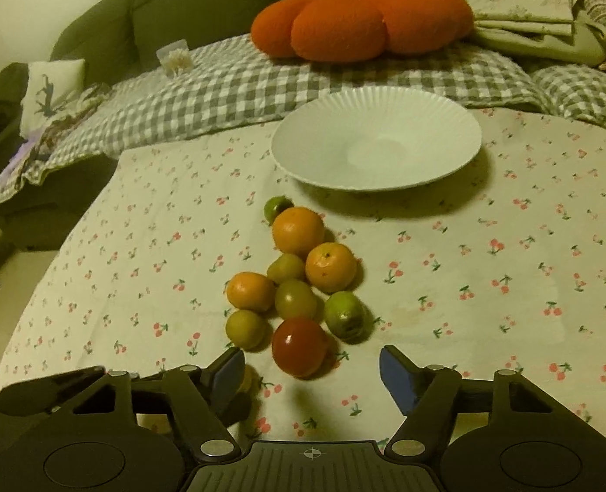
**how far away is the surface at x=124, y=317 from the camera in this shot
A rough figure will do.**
27 centimeters

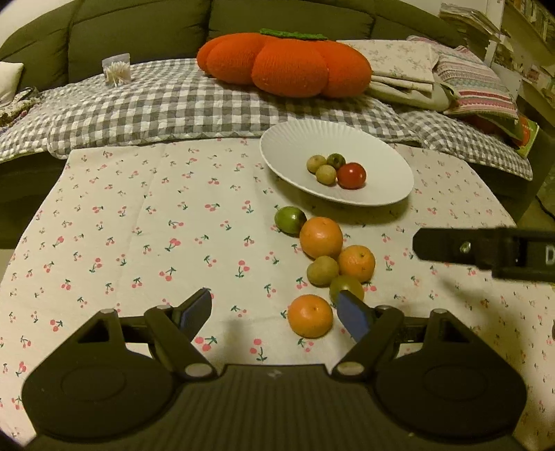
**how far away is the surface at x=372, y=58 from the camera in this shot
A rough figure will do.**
55 centimeters

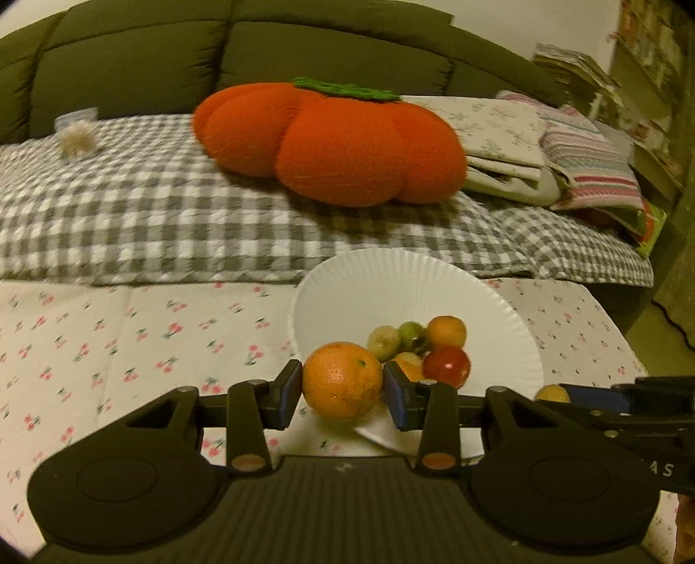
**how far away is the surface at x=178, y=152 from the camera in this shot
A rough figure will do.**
36 centimeters

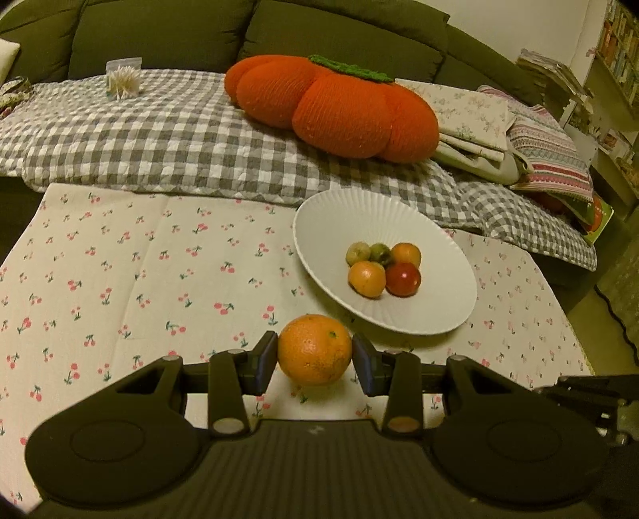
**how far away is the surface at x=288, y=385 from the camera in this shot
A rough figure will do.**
21 centimeters

